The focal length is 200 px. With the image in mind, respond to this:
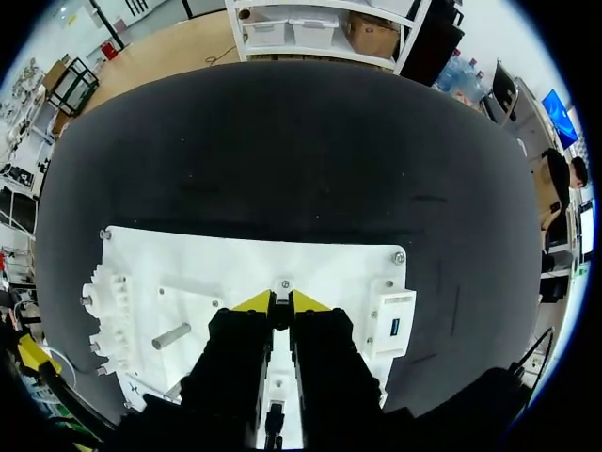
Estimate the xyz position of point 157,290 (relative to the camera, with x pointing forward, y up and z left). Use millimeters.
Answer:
(136, -60, 113)

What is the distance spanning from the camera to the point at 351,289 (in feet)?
0.441

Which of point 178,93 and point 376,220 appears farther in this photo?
point 178,93

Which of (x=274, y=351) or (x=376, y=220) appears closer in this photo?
(x=274, y=351)

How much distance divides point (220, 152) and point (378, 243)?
155 millimetres

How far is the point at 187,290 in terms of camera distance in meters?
0.135

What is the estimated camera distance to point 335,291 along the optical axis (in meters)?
0.135

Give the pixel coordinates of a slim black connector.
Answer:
(279, 317)

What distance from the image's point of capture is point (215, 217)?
0.152 metres

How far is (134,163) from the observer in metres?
0.167

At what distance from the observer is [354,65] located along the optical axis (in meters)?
0.187

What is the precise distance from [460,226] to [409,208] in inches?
2.71

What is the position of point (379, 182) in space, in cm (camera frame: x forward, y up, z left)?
(15.4, 3.2, -7.6)

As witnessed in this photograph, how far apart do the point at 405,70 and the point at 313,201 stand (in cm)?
162.5

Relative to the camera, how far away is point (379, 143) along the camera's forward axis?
16.2 cm

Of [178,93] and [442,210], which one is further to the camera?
[178,93]

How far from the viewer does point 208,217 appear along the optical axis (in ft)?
0.500

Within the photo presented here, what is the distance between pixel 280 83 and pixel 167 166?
5.76 inches
